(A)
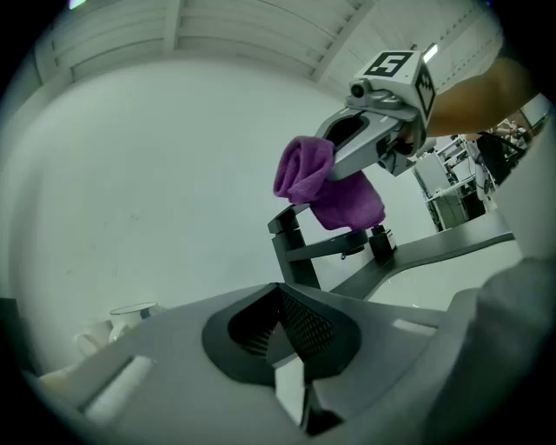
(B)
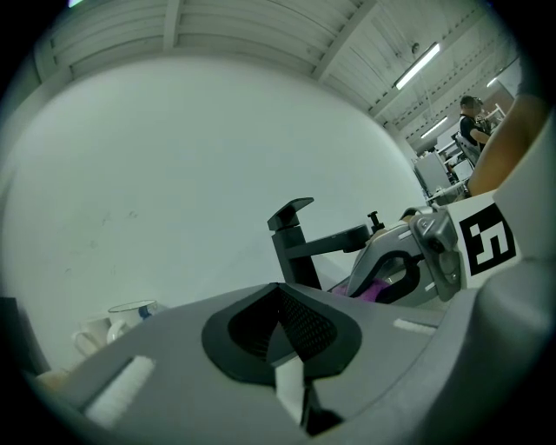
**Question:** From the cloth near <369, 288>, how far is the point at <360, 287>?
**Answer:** 1.2 cm.

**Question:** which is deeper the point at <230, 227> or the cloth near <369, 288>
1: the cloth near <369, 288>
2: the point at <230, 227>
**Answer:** 2

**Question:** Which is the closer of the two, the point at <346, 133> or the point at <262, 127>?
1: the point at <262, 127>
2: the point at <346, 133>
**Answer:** 1

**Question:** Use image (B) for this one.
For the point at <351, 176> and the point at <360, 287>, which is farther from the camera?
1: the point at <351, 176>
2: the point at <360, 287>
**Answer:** 1

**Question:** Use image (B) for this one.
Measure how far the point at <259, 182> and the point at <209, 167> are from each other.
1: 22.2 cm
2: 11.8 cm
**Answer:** 2

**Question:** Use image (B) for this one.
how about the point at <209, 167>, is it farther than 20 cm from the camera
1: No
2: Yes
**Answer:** 2

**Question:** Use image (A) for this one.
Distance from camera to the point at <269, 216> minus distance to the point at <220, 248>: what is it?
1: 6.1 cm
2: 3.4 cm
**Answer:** 1

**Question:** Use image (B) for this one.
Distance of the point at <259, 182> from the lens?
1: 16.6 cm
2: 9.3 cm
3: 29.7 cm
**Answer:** 3

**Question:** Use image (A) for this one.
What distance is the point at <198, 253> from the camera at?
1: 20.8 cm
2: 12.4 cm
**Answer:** 1

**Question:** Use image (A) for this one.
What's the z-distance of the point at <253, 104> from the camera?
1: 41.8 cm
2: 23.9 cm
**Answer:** 1

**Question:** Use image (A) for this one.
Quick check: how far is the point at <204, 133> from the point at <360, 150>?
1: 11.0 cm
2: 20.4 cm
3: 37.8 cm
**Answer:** 3

